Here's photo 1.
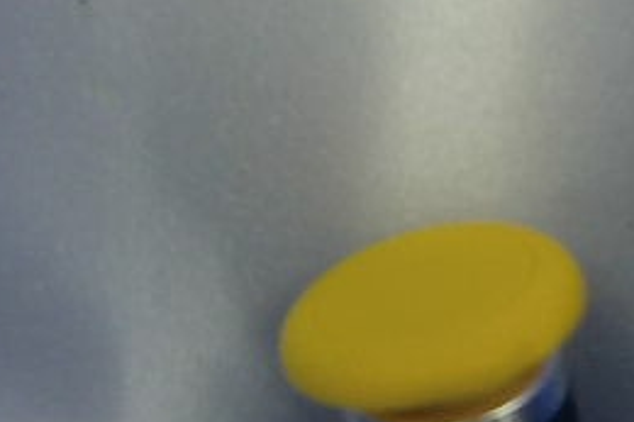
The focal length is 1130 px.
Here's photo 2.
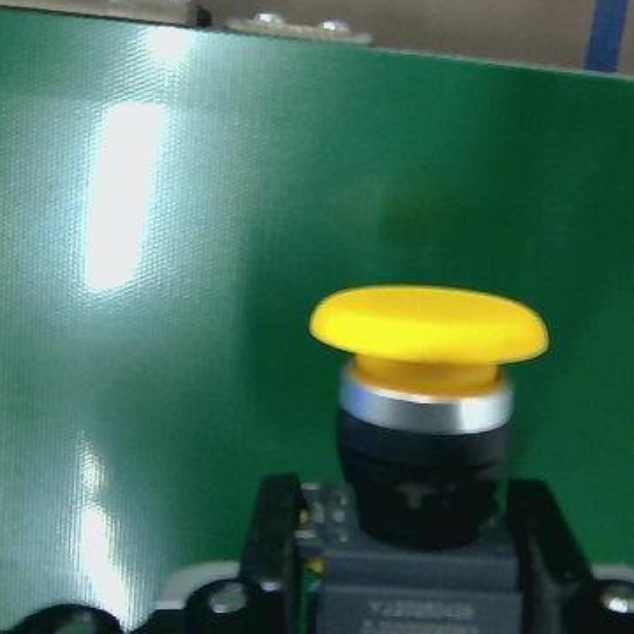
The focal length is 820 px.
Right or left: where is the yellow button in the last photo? right
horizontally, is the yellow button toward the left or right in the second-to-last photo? right
